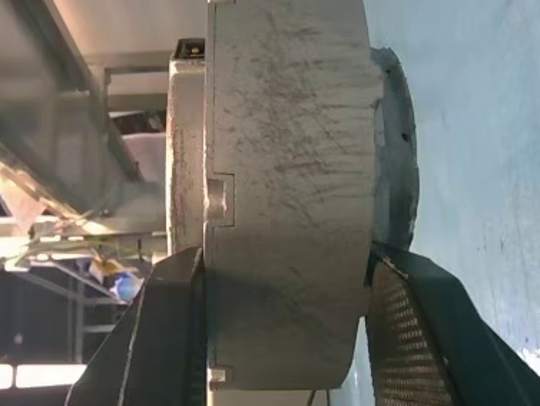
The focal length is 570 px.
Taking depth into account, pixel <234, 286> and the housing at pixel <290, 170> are 2 centimetres apart.
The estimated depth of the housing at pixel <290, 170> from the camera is 9 centimetres.
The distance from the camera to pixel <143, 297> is 8 centimetres.
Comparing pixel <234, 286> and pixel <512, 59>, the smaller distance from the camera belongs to pixel <234, 286>.
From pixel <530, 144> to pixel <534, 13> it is 5 centimetres.
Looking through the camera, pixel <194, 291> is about 8 centimetres away.
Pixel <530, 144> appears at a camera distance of 24 centimetres.
